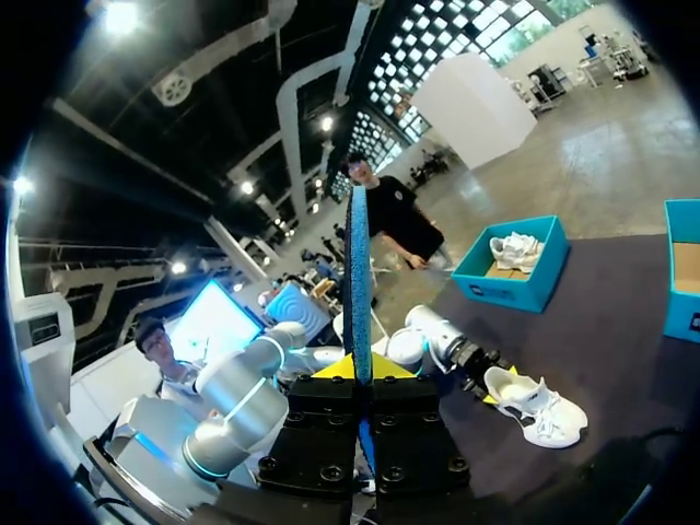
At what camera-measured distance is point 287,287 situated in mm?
3238

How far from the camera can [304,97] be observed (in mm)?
5042

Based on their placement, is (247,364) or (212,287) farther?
(212,287)

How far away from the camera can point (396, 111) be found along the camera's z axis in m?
6.139

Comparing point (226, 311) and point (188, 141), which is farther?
point (188, 141)

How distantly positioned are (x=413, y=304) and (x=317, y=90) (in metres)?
6.375

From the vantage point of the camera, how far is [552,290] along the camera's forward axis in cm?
53.8

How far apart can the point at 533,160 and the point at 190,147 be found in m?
7.323

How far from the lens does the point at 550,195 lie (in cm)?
207.5

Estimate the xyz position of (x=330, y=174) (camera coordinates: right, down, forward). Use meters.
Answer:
(-1.241, -3.392, 7.720)

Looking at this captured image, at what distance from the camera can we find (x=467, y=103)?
4126mm

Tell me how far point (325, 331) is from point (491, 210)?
3.279m

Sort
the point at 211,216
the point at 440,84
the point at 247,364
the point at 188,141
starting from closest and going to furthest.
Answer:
the point at 247,364 → the point at 188,141 → the point at 440,84 → the point at 211,216

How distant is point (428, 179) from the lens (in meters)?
7.242

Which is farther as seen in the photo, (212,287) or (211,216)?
(211,216)

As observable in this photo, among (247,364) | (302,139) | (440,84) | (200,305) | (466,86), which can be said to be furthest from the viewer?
(302,139)

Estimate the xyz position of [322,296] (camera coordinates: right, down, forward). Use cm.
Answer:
(-87.7, 56.7, 458.8)

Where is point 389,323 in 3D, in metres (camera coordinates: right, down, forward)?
(0.328, 0.729, 3.026)

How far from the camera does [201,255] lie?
6289 millimetres

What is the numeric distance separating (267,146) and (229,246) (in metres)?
3.279

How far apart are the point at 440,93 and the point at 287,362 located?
6.378m

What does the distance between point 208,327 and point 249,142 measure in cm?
559.3

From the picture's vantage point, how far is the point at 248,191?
657.1 cm
